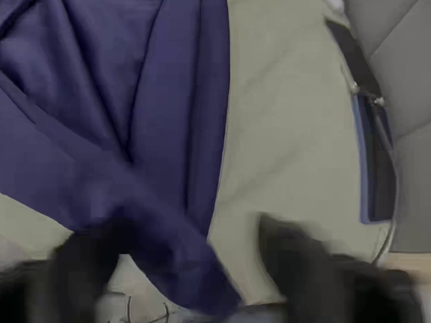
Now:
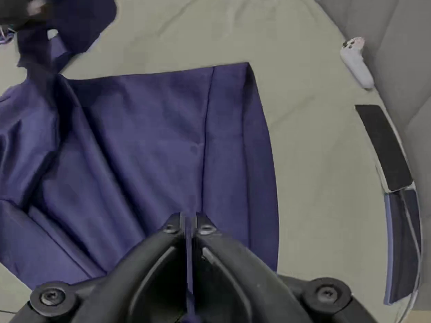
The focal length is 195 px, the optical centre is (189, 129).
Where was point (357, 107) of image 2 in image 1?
[327, 21]
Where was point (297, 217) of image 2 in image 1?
[251, 71]
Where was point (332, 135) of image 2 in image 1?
[294, 24]
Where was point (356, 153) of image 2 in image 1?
[319, 45]
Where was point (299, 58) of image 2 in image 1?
out of view
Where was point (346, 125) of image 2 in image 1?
[310, 23]
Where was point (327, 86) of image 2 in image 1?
out of view
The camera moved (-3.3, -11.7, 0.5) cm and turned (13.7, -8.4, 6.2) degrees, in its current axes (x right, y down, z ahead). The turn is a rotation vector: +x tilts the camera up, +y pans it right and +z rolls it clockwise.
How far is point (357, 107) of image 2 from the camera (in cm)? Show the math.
Match in image 1: (327, 21)
Lens distortion: too large to triangulate
Estimated depth ≈ 24.0 cm
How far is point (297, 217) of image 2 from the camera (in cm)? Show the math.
Match in image 1: (251, 71)
Lens distortion: too large to triangulate
Estimated depth ≈ 17.6 cm
